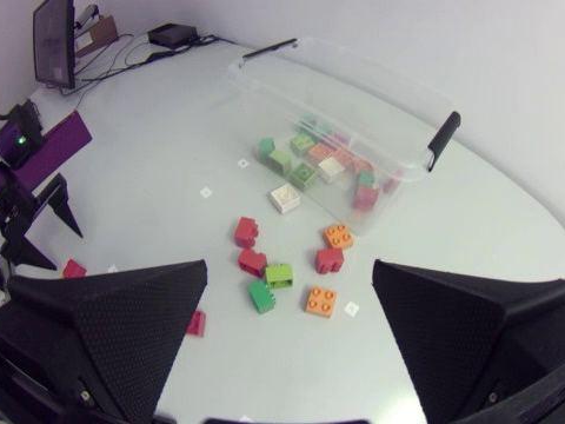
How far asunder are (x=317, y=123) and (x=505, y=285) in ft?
0.779

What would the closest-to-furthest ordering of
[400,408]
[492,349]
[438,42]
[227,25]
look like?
[492,349], [400,408], [438,42], [227,25]

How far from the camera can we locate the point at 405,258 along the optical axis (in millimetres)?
353

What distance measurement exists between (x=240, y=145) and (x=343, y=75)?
22.3 cm

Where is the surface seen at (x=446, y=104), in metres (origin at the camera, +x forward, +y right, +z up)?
(0.292, 0.222, 0.144)

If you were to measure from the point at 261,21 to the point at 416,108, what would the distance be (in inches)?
23.83

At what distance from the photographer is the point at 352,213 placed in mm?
346

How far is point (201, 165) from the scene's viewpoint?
0.458 m

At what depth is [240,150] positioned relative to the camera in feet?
1.566

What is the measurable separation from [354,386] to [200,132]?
0.510 meters

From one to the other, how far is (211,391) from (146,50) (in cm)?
114.7

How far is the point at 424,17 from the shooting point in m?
0.380

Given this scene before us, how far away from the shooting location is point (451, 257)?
349 mm

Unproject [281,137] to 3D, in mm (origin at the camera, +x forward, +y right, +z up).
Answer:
(348, -1, 100)

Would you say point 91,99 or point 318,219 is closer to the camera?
point 318,219

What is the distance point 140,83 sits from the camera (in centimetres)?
66.5

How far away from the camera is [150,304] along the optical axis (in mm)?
64

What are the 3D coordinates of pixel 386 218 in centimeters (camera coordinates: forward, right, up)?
(39.2, 16.1, -1.1)

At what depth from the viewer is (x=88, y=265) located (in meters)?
0.345

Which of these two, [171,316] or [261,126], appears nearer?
[171,316]

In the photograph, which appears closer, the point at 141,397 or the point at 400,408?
the point at 141,397

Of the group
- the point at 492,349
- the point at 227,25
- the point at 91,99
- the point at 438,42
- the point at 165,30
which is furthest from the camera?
the point at 165,30

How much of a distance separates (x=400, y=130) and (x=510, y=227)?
0.973 feet
